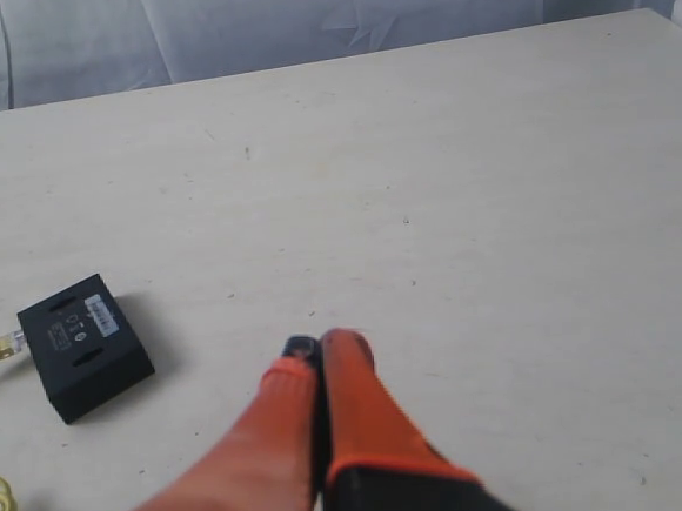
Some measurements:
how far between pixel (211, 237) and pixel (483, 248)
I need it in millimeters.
approx. 192 millimetres
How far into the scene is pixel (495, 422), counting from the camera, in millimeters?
approx. 286 millimetres
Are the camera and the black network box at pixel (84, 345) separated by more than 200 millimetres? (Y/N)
Y
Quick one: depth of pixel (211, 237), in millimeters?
approx. 420 millimetres
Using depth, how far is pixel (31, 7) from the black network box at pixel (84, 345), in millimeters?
approx. 522 millimetres
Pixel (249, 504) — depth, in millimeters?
approx. 63 millimetres
